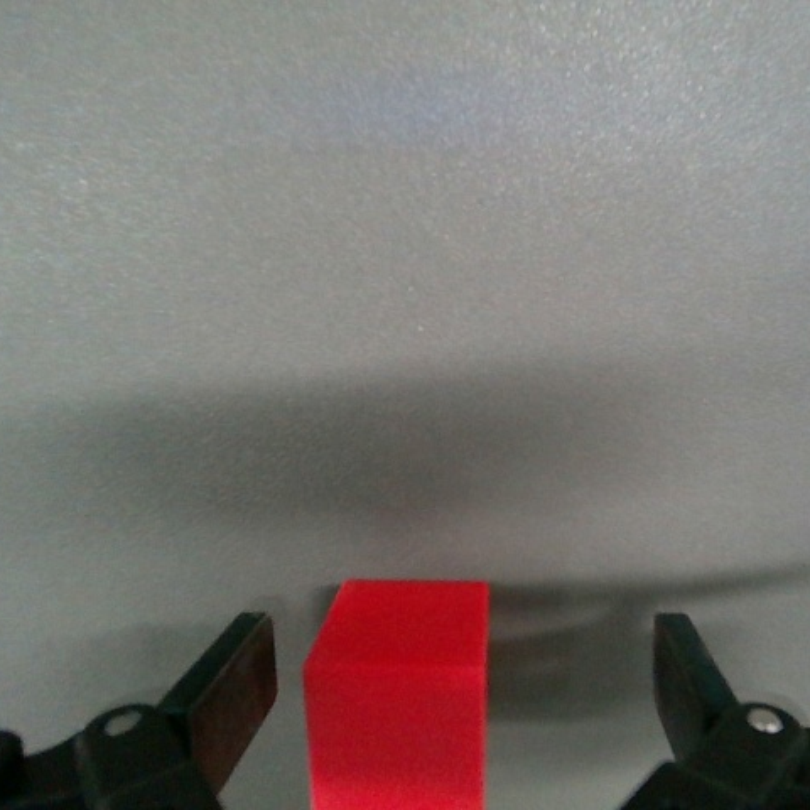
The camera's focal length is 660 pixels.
From the end effector fingertips to the red cube at [400, 692] it is 2 inches.
